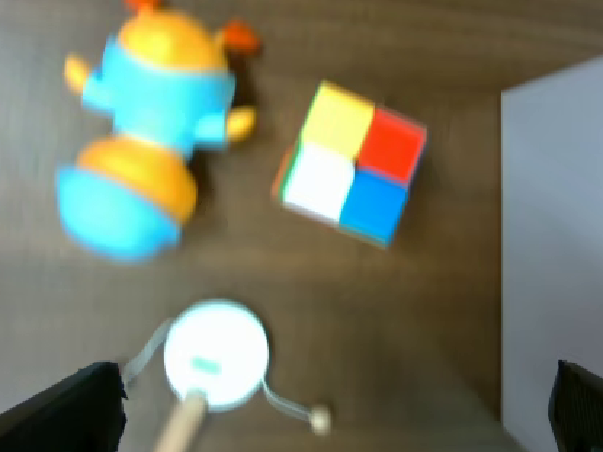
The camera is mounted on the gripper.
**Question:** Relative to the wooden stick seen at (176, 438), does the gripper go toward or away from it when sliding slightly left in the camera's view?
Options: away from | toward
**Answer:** toward

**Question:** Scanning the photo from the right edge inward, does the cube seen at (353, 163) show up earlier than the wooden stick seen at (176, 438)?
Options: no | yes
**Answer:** yes

